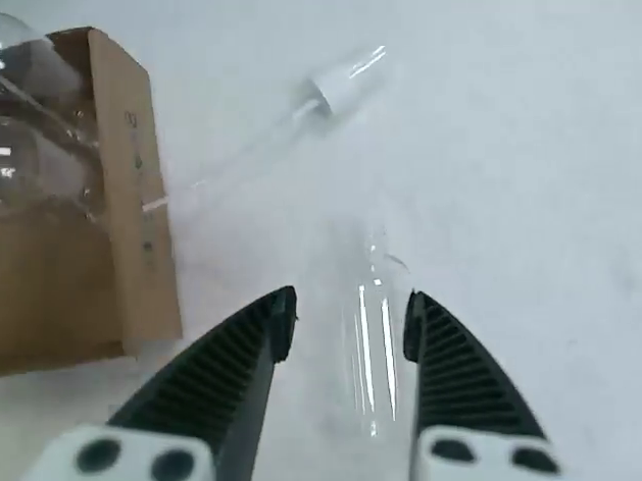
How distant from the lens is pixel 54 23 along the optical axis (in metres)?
0.28

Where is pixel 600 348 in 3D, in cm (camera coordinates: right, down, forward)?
(13.8, 5.3, 22.5)

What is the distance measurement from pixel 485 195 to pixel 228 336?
0.17 m

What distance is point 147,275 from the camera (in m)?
0.23

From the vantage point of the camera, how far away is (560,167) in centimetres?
23.4

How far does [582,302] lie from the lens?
0.23m

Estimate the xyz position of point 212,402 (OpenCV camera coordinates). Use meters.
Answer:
(-0.021, 0.031, 0.090)

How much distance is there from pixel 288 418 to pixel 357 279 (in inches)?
3.27

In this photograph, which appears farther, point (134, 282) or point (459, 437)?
point (134, 282)

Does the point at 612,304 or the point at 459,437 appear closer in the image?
the point at 459,437

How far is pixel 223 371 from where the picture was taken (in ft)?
0.33

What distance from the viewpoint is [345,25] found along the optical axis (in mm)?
256

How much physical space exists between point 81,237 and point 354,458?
19.9 centimetres

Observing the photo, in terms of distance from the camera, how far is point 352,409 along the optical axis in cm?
24.2

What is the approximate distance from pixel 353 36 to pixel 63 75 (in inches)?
5.98

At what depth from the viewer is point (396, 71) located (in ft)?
0.82
